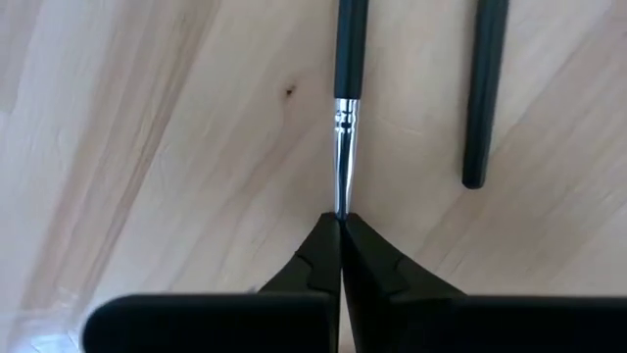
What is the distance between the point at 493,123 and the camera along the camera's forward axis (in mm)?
87

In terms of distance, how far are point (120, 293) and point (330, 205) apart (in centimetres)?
8.6

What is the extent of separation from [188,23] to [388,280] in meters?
0.081

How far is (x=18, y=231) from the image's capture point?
11.1cm

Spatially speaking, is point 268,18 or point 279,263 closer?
point 268,18

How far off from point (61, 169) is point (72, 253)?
32mm

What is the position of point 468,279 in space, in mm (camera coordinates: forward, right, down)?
(105, 52, 35)

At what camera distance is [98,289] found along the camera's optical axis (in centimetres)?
11.7

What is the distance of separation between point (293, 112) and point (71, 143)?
0.071m

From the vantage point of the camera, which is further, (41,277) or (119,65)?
(41,277)

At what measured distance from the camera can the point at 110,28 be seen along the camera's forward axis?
0.087 metres

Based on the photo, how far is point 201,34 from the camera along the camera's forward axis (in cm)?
8.6

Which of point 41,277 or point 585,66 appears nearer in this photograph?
point 585,66

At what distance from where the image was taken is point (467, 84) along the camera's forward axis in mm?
85

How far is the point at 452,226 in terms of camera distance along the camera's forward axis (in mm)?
99

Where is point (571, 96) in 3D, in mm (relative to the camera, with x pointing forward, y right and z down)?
(84, 69, -21)

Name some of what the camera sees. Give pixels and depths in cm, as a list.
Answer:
- paintbrush [345, 109]: 8.9 cm

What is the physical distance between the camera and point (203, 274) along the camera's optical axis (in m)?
0.111
